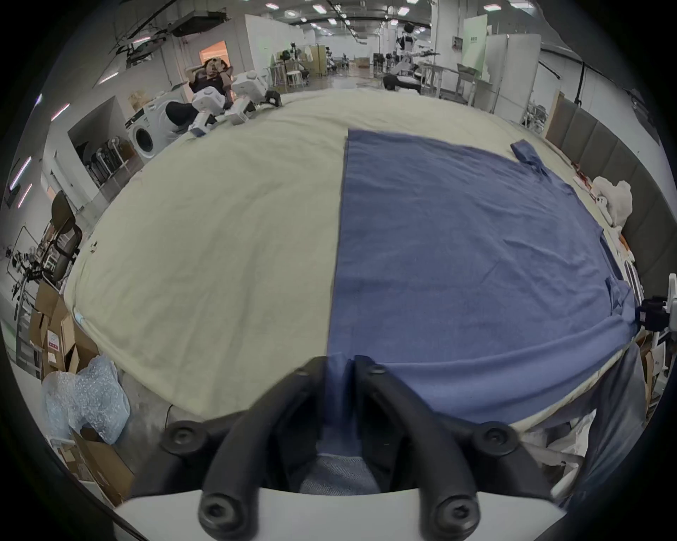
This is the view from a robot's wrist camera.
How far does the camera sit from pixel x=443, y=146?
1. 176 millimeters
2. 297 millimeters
2
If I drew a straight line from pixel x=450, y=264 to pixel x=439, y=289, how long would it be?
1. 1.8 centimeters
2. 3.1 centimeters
2
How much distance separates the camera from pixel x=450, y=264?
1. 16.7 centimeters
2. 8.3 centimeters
1
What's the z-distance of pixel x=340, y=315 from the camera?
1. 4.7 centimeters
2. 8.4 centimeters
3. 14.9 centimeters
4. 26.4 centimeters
3
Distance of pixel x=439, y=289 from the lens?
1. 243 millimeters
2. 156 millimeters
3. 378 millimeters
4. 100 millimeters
2
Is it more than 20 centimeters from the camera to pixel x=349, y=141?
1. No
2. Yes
2
